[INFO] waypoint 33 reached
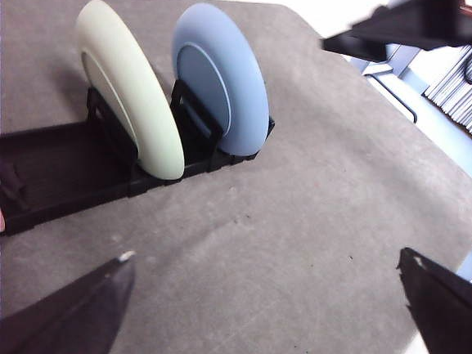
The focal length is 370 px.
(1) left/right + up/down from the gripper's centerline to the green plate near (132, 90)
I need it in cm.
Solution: left 11.9 / up 2.4
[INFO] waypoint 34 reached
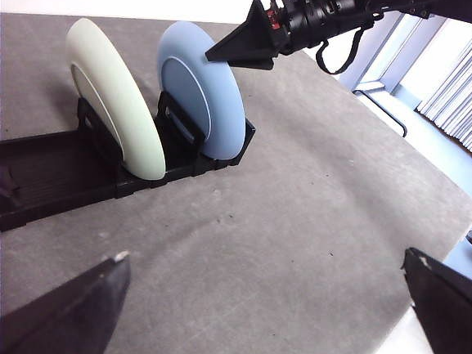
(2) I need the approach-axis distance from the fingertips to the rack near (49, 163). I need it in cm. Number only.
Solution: 33.4
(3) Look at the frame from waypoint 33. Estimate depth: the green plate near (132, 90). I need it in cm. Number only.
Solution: 32.4
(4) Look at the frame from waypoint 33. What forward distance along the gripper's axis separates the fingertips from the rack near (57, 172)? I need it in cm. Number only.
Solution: 28.8
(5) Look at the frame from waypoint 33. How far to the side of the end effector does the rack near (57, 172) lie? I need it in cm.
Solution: left 23.7
